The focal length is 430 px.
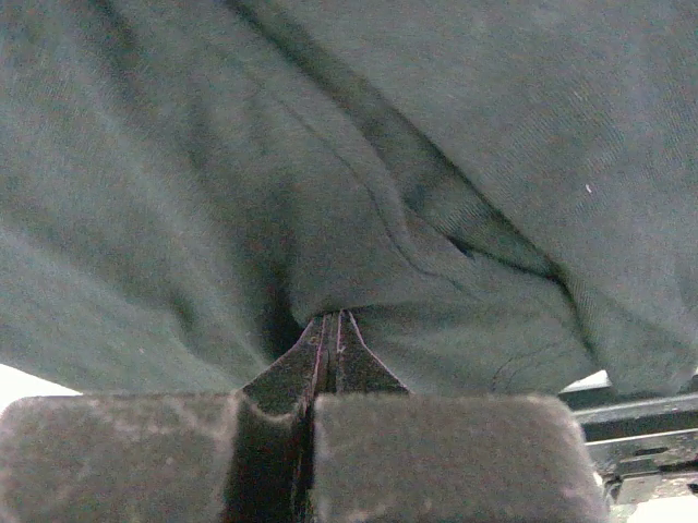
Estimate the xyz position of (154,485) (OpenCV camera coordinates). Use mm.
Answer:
(-14, 16, 30)

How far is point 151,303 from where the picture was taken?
14.0 centimetres

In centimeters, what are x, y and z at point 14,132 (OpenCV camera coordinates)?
(-8.7, -3.4, 10.8)

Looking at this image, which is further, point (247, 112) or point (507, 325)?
point (507, 325)

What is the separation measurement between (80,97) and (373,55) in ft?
0.234

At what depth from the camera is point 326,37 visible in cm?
9.5

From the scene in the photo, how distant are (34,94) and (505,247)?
13.3 cm

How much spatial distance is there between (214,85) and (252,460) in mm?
91

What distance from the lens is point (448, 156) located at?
0.365 ft

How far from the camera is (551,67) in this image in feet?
0.322

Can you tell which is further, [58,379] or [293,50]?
[58,379]

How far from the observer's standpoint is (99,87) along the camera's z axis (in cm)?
10.0

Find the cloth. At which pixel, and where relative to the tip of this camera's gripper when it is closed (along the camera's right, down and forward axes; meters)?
[360,163], offset (0.008, -0.046, -0.036)

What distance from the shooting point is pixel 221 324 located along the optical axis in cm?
14.7

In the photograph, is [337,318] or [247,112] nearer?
[247,112]

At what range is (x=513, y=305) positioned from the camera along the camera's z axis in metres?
0.142

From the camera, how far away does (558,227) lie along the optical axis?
0.120 metres

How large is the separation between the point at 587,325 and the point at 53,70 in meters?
0.173
